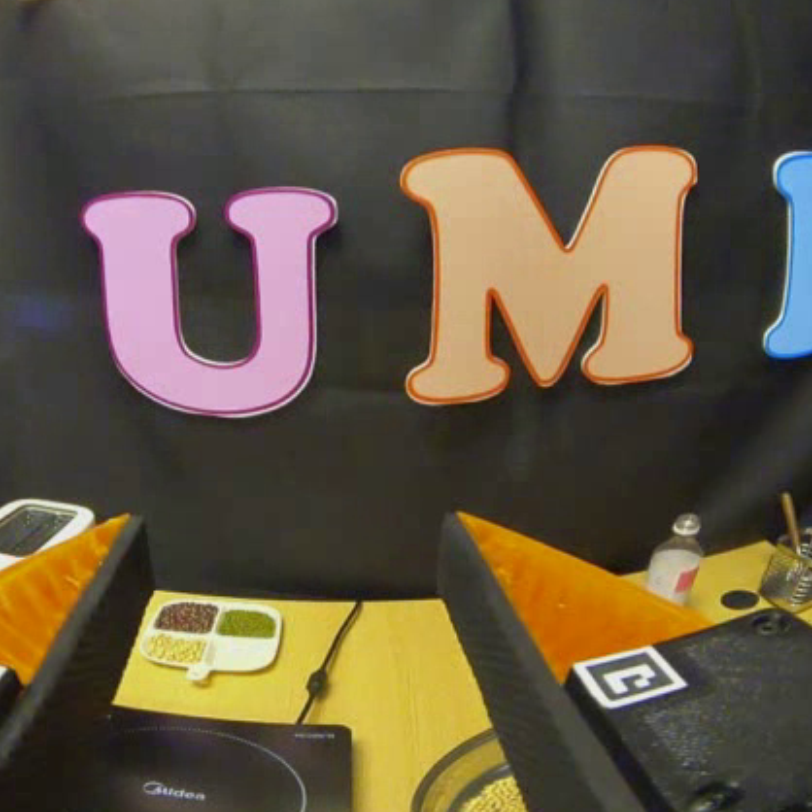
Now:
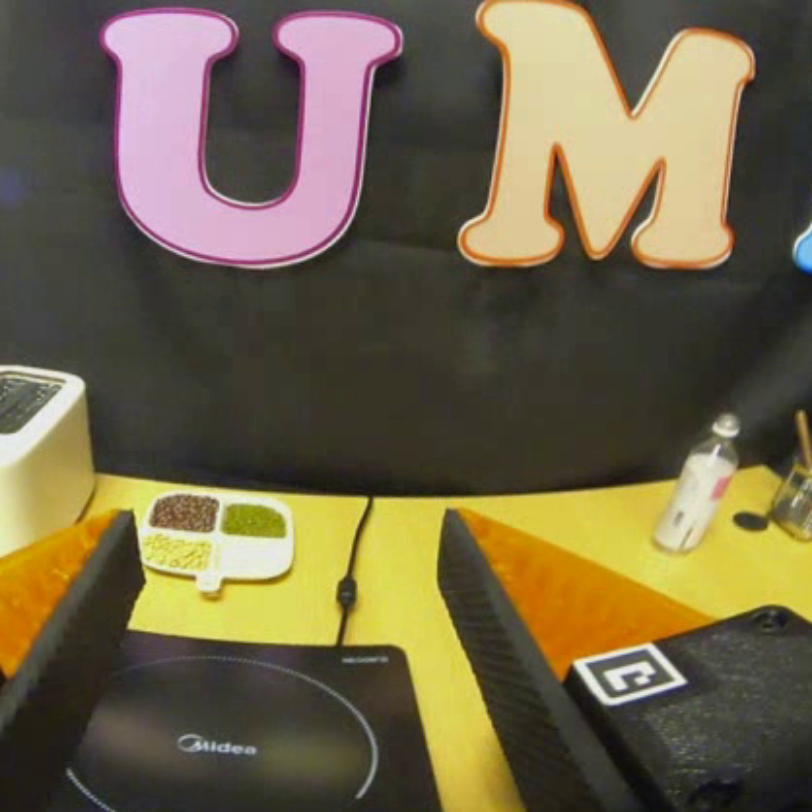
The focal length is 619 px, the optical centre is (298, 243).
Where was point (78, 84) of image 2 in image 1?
[69, 255]
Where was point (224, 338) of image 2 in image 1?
[213, 474]
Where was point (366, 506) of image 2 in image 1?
[353, 609]
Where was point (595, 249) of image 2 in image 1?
[544, 379]
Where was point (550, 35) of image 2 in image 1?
[475, 188]
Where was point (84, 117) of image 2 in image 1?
[77, 285]
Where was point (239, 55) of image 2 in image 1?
[199, 232]
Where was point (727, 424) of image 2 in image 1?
[688, 524]
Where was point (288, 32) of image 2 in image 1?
[237, 210]
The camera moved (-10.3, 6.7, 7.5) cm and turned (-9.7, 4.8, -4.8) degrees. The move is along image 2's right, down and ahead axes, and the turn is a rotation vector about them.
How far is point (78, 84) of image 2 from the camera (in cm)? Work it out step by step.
Match in image 1: (69, 255)
Lens distortion: too large to triangulate
Depth by eye ≈ 59.7 cm
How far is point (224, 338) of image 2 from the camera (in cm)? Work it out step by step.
Match in image 1: (213, 474)
Lens distortion: too large to triangulate
Depth by eye ≈ 64.5 cm
